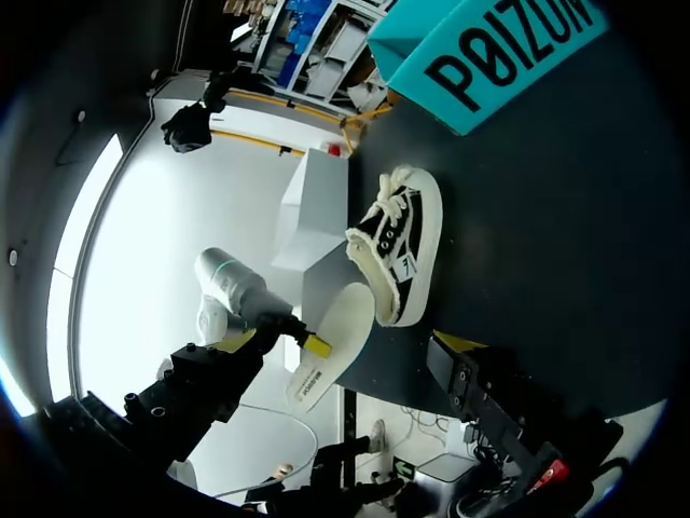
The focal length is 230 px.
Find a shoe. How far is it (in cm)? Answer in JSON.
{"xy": [400, 250], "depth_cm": 30.9}
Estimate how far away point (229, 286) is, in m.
0.388
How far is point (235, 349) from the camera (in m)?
0.084
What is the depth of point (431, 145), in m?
0.359
